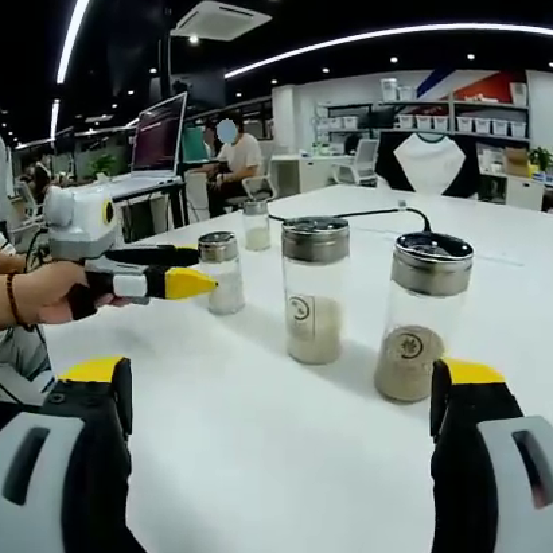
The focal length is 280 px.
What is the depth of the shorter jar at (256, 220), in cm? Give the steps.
Actual size ≈ 8.6 cm
Endpoints: (256, 201), (256, 249)
Size in pixels = 249 - 201 = 48 px
Depth = focal length × actual size / size in pixels = 280 × 8.6 / 48 = 50.2 cm
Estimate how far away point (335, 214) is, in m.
0.74
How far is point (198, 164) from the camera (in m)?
1.88
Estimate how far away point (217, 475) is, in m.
0.13
